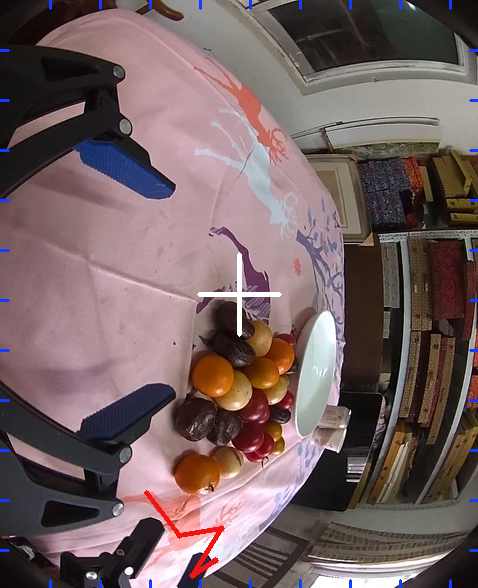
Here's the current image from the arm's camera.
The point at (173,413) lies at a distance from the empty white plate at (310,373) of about 34.4 cm.
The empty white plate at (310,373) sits 43.6 cm from the camera.
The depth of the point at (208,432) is 17.9 cm.
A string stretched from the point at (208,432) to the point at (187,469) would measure 4.4 cm.
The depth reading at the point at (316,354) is 46.3 cm.
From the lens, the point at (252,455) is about 24.4 cm away.
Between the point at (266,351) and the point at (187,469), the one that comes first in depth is the point at (187,469).
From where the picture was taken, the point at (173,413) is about 17.2 cm away.
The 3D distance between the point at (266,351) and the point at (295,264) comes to 18.4 cm.
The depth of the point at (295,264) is 37.7 cm.
